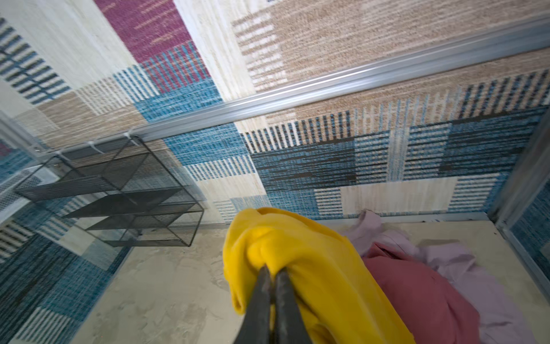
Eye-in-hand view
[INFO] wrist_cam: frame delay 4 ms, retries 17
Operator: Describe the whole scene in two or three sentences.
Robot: A dark gripper in the foreground holds up a piece of bright fabric, with more crumpled fabric lying on a pale surface behind it. A dark wire rack with several shelves stands to the left. The walls around are covered in a patchwork of striped and block patterns, crossed by a metal rail.
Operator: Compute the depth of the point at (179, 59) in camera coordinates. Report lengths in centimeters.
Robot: 36.0
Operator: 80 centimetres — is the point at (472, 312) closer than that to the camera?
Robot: yes
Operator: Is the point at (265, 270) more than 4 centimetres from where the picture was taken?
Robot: yes
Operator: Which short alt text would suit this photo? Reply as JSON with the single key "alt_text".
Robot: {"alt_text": "A gripper lifting fabric in a booth with patterned walls"}
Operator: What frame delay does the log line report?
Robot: 4 ms
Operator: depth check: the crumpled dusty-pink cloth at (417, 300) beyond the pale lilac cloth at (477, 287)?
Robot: no
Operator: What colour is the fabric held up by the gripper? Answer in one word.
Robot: Yellow
